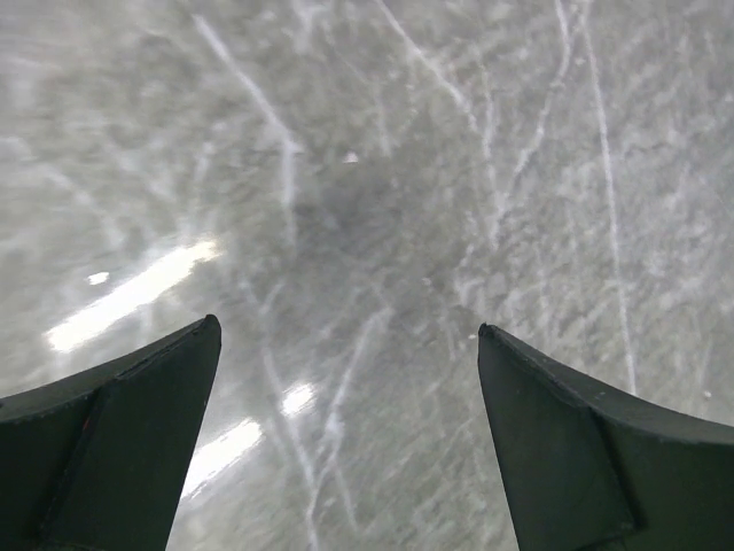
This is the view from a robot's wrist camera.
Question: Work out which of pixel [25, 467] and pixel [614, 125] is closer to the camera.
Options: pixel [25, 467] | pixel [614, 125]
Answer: pixel [25, 467]

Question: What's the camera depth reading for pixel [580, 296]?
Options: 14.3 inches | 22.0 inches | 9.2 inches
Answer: 14.3 inches

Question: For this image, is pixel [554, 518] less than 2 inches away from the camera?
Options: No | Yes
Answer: No

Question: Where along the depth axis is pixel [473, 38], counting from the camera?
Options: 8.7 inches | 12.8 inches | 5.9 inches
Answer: 12.8 inches

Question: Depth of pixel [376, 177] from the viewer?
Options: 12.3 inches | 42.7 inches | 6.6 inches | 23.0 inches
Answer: 12.3 inches

